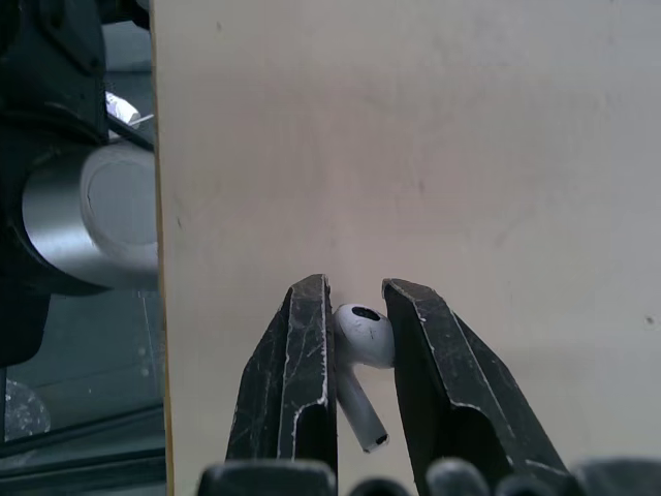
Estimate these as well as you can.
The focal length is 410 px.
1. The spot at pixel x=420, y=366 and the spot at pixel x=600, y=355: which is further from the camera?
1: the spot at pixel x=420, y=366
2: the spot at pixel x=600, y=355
2
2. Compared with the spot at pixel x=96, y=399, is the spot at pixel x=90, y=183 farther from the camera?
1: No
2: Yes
1
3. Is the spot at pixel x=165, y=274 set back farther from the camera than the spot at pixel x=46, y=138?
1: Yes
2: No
2
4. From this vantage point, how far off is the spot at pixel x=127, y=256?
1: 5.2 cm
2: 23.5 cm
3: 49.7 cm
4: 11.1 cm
2
